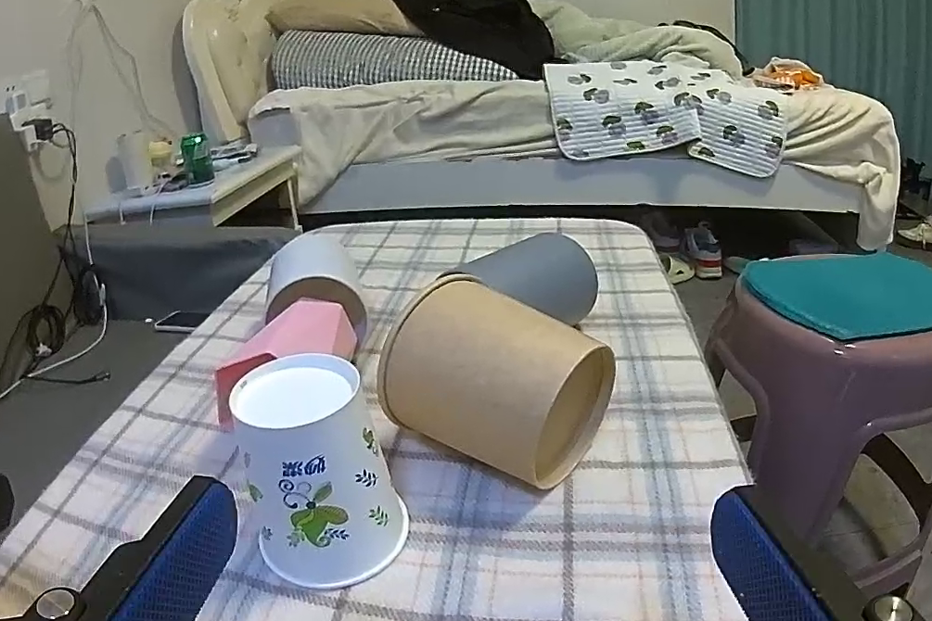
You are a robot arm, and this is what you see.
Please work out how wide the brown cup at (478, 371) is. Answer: 0.075 m
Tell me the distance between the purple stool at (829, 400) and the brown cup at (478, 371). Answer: 0.398 m
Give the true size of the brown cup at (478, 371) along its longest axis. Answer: 0.118 m
